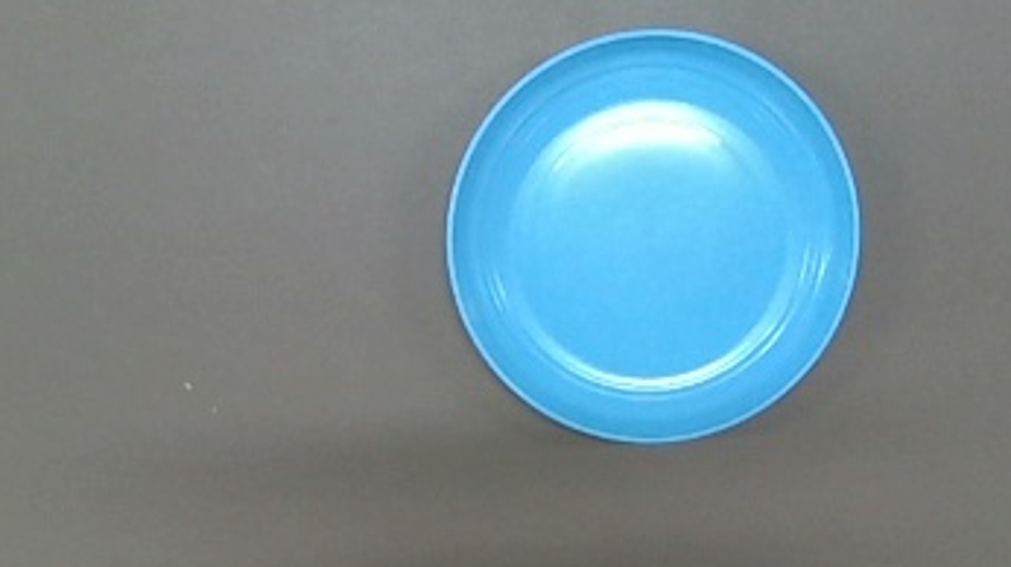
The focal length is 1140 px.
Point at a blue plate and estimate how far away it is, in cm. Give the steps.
Pixel: (653, 217)
Edge pixels: (448, 238), (857, 238)
Apparent span = 857 - 448 = 409 px
Physical span ≈ 19.6 cm
Depth = focal length · physical span / apparent span = 1140 · 19.6 / 409 = 54.6 cm
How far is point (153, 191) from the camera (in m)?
0.57
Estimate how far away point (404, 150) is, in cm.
56.2
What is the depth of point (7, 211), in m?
0.57
